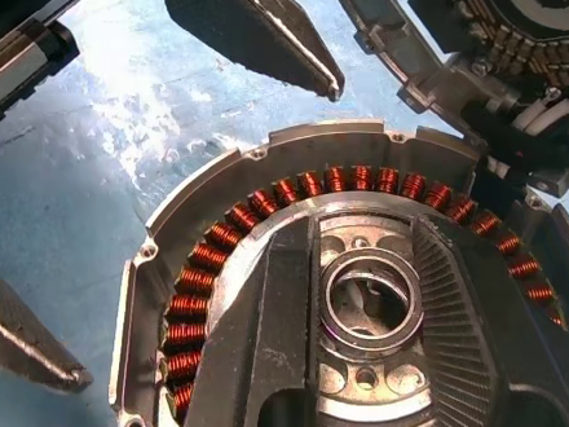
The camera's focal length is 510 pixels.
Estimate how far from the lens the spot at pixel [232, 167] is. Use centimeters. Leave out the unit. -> 11.7
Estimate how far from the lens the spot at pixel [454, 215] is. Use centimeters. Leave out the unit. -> 11.0
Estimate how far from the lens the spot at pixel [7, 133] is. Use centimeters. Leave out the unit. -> 17.2
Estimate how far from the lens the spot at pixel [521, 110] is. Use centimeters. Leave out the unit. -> 9.5
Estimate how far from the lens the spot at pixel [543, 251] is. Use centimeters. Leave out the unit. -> 10.7
